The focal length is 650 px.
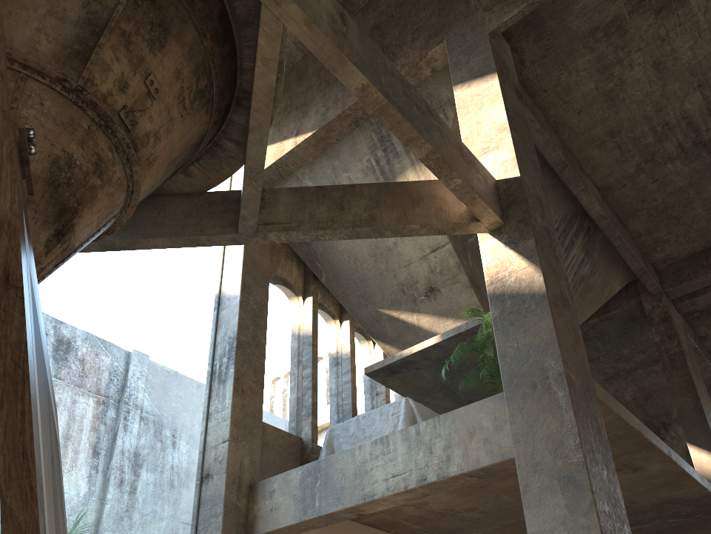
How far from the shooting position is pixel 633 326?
47.0ft

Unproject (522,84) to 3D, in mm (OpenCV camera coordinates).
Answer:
(2481, -2679, 10102)

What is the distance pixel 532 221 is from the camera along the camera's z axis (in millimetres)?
6786

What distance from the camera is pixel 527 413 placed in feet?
18.7

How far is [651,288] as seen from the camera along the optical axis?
1324 centimetres

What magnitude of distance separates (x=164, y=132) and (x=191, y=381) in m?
50.8

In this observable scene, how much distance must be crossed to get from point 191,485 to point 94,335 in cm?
1400

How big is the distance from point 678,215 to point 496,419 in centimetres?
802

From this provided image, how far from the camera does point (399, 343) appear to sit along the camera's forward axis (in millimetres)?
10583

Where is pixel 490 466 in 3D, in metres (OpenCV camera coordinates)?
(1.32, 1.93, 6.13)

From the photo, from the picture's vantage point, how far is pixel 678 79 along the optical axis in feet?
33.2

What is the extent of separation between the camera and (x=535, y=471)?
17.6ft

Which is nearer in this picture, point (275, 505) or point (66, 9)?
point (66, 9)

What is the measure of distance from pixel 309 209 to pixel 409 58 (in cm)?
376

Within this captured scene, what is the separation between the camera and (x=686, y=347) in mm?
12907

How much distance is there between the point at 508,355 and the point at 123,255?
22553 mm

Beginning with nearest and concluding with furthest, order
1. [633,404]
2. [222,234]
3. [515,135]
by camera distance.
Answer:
1. [222,234]
2. [515,135]
3. [633,404]

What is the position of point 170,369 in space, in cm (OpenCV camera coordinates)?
(-1508, 835, 5239)

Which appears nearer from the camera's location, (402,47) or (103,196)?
(103,196)

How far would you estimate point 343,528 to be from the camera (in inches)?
348

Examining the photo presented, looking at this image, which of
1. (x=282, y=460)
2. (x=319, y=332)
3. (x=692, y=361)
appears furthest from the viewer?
(x=319, y=332)

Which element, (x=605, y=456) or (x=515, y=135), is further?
(x=515, y=135)

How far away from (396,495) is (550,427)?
2045 mm
